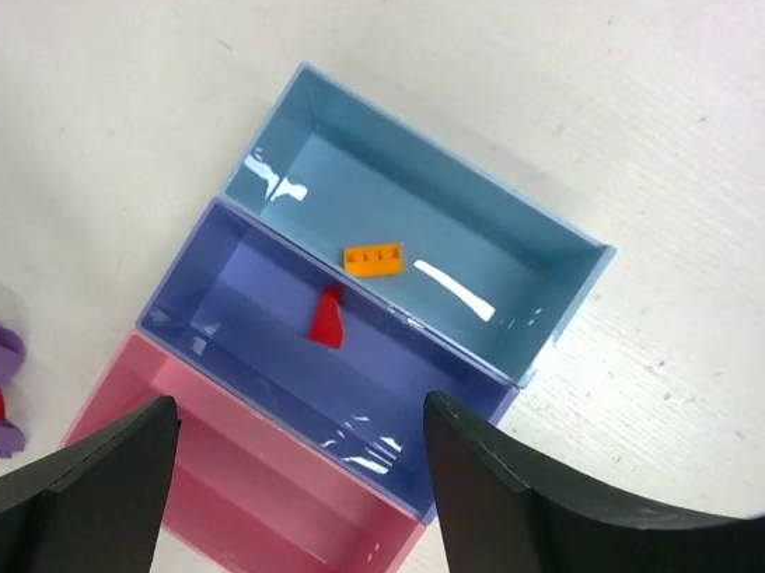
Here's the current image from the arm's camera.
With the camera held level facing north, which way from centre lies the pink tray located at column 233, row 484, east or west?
west
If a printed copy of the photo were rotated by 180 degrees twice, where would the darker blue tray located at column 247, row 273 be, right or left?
left
